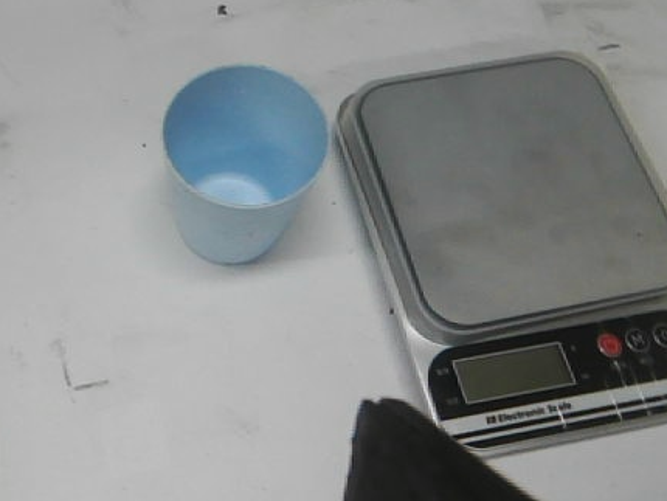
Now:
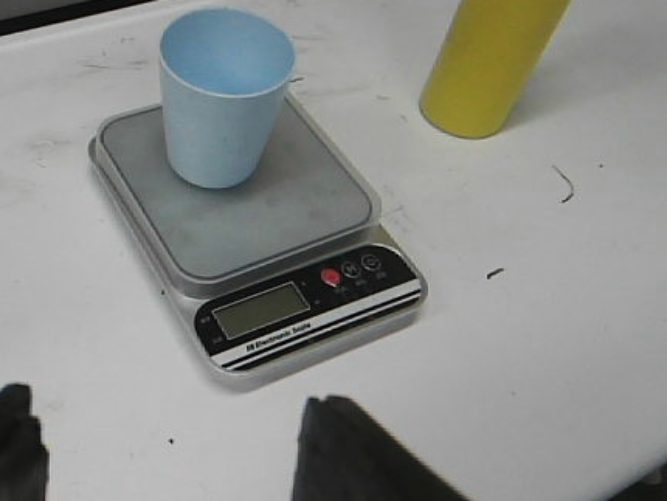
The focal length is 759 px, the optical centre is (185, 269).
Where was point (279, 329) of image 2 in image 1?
[532, 404]
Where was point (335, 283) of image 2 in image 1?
[614, 354]
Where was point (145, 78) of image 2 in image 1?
[418, 14]
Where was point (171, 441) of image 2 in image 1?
out of view
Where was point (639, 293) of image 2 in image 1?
out of view
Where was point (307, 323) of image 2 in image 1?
[568, 402]
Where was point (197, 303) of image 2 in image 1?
[437, 347]
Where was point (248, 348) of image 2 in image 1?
[489, 420]
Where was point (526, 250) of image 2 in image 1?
out of view
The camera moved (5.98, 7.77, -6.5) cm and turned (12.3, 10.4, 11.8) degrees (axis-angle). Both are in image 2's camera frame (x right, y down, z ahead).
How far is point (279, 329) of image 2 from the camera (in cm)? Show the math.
Same point in image 1: (532, 404)
Lens distortion: small
Without the rotation = (532, 404) rotated by (-12.3, -10.4, -11.8) degrees = (426, 504)
Disparity in y = 504 - 329 = 175 px
Pixels from centre = 504 - 269 = 235 px
Depth = (focal length * move down - pixels from centre * move ahead) / disparity = (759 * 7.77 - 235 * (-6.5)) / 175 = (5897.43 - (-1527.5)) / 175 = 7424.93 / 175 = 42.4 cm
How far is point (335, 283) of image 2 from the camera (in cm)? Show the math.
Same point in image 1: (614, 354)
Lens distortion: small
Without the rotation = (614, 354) rotated by (-12.3, -10.4, -11.8) degrees = (483, 437)
Disparity in y = 437 - 283 = 154 px
Pixels from centre = 437 - 269 = 168 px
Depth = (focal length * move down - pixels from centre * move ahead) / disparity = (759 * 7.77 - 168 * (-6.5)) / 154 = (5897.43 - (-1092)) / 154 = 6989.43 / 154 = 45.4 cm
